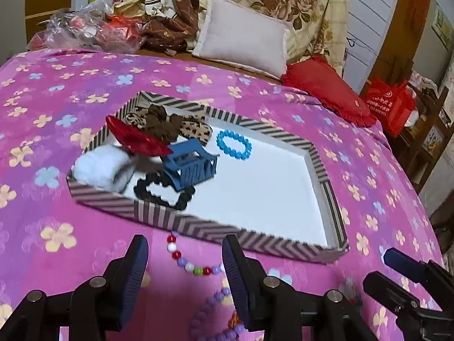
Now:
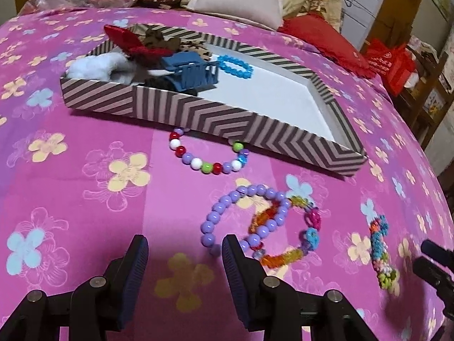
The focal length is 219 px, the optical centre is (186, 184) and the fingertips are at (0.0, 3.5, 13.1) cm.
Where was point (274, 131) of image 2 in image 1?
[261, 240]
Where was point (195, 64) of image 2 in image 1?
[194, 162]
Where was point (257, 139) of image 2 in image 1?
[245, 244]
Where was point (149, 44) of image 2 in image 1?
[151, 129]
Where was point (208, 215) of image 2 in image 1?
[196, 314]
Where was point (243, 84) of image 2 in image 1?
[240, 168]
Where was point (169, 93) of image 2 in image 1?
[167, 210]
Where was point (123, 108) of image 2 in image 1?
[126, 213]
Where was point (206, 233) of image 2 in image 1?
[194, 328]
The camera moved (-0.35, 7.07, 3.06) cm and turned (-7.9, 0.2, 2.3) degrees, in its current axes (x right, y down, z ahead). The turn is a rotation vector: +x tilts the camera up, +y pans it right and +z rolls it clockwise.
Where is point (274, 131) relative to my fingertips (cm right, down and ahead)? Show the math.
Same point in image 1: (261, 240)
Lens distortion: too large to triangulate
Depth by eye ~ 17.8 cm
Right of the camera ~ 7.8 cm
Down from the camera ~ -4.7 cm
From the fingertips = (right, down, depth) - fingertips = (7.8, -4.7, 17.8) - (0.0, 3.5, 13.1) = (7.8, -8.2, 4.7) cm
Between the fingers? no
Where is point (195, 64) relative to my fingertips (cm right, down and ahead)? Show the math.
Same point in image 1: (194, 162)
Lens distortion: too large to triangulate
Depth by eye ~ 21.4 cm
Right of the camera ~ 1.1 cm
Down from the camera ~ -13.0 cm
From the fingertips = (right, down, depth) - fingertips = (1.1, -13.0, 21.4) - (0.0, 3.5, 13.1) = (1.1, -16.5, 8.3) cm
Between the fingers? no
